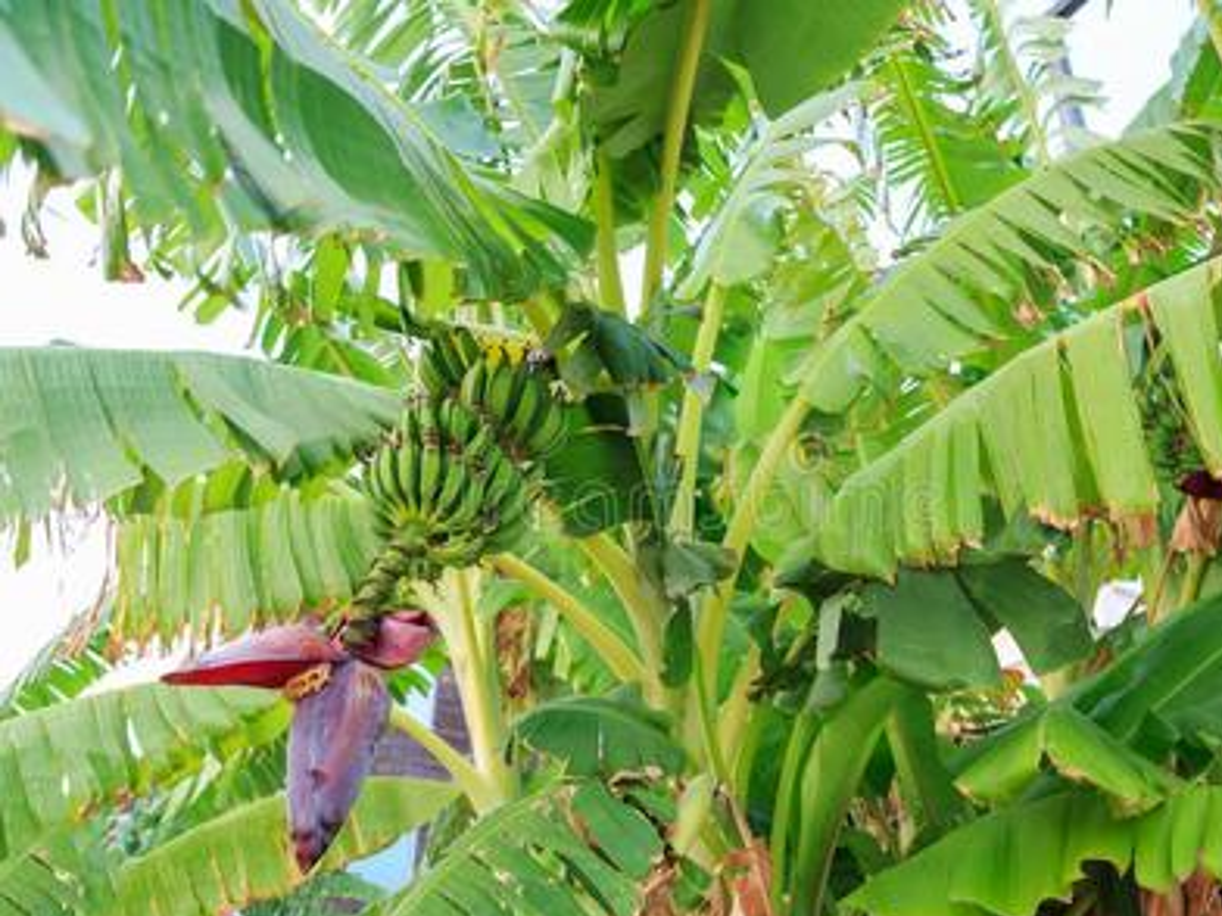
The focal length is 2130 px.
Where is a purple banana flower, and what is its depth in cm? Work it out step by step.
Location: (319, 708)
Edge pixels: (307, 870), (319, 621)
Span in the image = √((319 − 307)² + (870 − 621)²) = 249 px
True span ≈ 27.7 cm
Distance from the camera = focal length × true span / span in the image = 2130 × 27.7 / 249 = 237.0 cm
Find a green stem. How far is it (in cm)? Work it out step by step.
Location: (743, 534)
Edge pixels: (702, 674), (802, 391)
Span in the image = √((802 − 702)² + (674 − 391)²) = 300 px
True span ≈ 38.1 cm
Distance from the camera = focal length × true span / span in the image = 2130 × 38.1 / 300 = 270.5 cm
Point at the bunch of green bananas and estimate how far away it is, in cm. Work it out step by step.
Location: (441, 496)
Edge pixels: (375, 609), (478, 419)
Span in the image = √((478 − 375)² + (609 − 419)²) = 216 px
True span ≈ 23.6 cm
Distance from the camera = focal length × true span / span in the image = 2130 × 23.6 / 216 = 232.7 cm
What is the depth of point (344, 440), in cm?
233.0
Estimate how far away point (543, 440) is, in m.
2.46
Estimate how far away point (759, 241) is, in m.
2.80
